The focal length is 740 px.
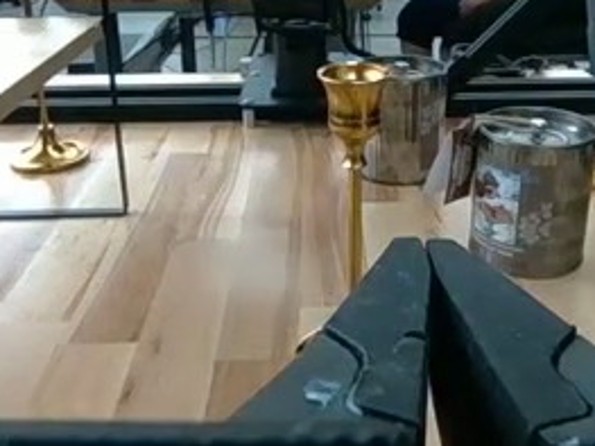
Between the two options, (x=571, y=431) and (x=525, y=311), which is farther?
(x=525, y=311)

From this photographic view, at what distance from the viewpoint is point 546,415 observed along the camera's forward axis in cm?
6.0

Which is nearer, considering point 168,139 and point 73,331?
point 73,331

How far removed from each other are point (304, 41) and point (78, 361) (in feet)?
1.374

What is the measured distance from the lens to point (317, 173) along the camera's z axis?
2.056ft

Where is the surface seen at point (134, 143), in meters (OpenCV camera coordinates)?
(-0.151, -0.076, 0.701)

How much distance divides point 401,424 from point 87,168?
0.624 meters

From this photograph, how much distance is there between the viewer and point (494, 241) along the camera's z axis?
479 millimetres

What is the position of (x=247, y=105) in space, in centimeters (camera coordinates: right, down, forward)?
(-4.8, -11.9, 73.6)

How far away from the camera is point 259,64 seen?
791mm

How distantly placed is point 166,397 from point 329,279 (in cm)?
13.6

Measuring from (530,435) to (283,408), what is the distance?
0.020m

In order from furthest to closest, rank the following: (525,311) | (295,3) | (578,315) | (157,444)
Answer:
(295,3)
(578,315)
(525,311)
(157,444)

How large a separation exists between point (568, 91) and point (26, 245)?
0.566 metres

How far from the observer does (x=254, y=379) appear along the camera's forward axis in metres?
0.398

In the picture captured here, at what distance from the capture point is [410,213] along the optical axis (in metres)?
0.563

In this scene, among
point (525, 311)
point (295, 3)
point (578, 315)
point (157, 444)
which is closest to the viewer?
point (157, 444)

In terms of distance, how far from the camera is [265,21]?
713mm

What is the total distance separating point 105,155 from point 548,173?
15.88 inches

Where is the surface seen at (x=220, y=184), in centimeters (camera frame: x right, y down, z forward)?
(-6.2, -3.3, 61.5)

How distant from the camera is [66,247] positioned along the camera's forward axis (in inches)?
20.81

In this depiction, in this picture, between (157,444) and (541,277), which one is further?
(541,277)

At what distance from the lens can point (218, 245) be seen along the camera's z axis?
1.714ft
